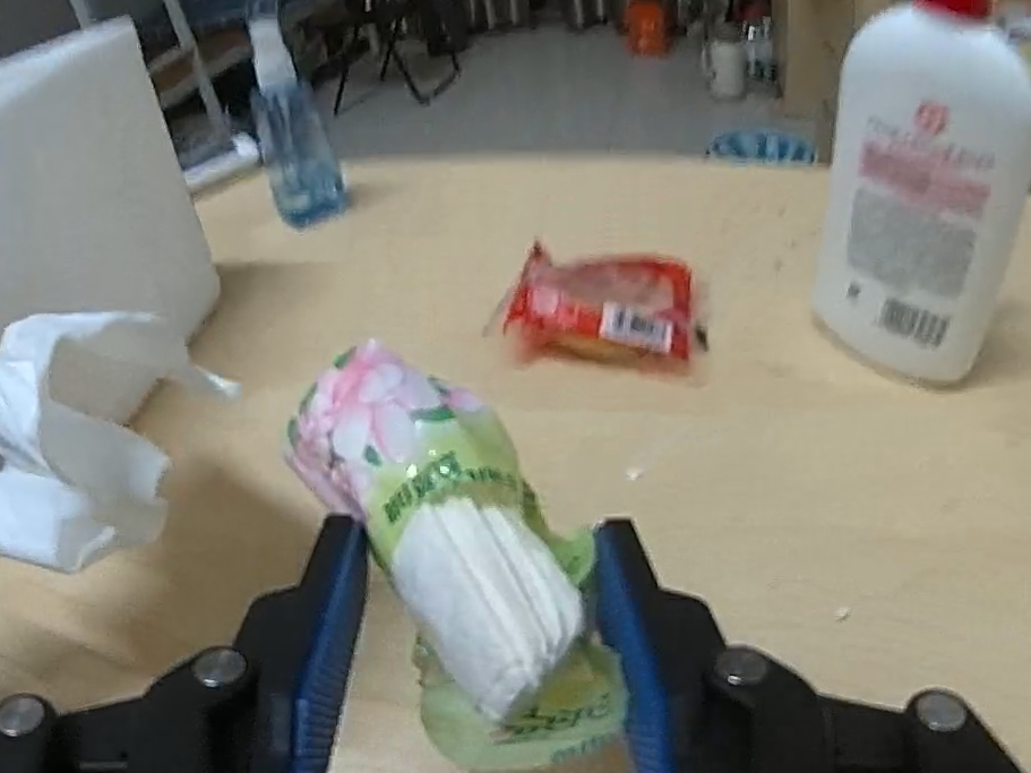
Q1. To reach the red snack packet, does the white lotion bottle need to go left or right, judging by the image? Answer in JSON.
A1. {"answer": "left"}

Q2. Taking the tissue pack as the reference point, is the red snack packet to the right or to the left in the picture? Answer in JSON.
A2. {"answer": "right"}

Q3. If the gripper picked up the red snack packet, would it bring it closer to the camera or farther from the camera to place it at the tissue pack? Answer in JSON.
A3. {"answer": "closer"}

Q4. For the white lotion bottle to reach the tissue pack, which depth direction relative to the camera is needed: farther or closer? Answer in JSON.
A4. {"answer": "closer"}

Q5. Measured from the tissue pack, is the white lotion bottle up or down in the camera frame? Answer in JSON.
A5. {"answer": "up"}

